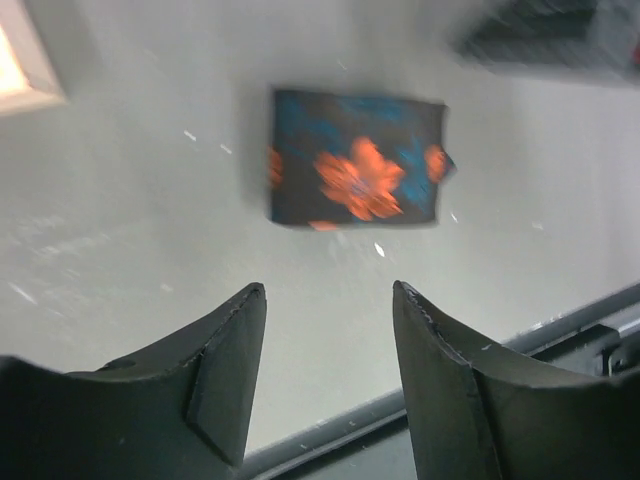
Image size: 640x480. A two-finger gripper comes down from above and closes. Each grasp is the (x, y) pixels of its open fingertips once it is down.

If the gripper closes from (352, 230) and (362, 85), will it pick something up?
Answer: Yes

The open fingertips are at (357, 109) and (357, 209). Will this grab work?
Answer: No

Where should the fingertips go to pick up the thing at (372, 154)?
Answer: [[353, 234], [362, 80]]

